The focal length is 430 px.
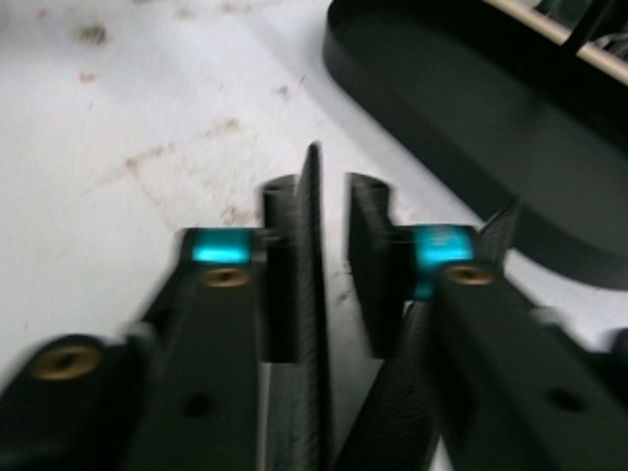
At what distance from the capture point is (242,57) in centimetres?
31.9

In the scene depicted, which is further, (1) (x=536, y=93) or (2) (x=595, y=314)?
(1) (x=536, y=93)

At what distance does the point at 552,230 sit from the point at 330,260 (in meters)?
0.112

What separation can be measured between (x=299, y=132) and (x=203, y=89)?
0.077 m

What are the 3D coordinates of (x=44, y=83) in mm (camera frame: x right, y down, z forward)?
(-183, -103, 277)

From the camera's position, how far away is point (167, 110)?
275 mm

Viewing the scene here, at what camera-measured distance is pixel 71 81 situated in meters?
0.281

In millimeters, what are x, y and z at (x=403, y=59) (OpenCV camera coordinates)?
(70, -139, 341)

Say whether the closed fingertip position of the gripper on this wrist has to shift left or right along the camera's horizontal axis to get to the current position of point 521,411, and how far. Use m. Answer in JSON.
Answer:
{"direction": "right", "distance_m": 0.022}

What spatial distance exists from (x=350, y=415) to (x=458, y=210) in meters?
0.136

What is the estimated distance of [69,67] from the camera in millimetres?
289

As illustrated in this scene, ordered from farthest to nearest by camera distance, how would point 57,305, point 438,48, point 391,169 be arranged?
point 438,48, point 391,169, point 57,305

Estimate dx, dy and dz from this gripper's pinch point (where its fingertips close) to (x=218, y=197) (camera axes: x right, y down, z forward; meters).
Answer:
(-0.056, -0.028, 0.125)

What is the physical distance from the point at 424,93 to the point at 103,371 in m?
0.310

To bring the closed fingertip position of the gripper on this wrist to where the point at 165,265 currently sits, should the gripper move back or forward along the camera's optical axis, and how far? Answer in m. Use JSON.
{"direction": "forward", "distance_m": 0.095}

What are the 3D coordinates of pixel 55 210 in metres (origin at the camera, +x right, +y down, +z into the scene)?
(-0.138, -0.013, 0.219)

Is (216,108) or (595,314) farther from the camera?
(216,108)

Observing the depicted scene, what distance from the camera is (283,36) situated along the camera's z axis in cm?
34.4

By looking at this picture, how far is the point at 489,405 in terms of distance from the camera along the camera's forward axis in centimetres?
5.8

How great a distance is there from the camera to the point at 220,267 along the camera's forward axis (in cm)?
8.0

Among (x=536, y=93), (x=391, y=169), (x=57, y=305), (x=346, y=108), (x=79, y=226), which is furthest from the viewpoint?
(x=536, y=93)

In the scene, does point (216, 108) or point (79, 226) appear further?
point (216, 108)

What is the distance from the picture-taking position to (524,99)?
1.073ft

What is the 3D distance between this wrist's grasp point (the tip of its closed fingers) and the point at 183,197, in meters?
0.146

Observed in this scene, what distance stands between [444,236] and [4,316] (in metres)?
0.193

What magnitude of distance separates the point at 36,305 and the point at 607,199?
32.6cm

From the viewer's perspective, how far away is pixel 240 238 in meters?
0.093
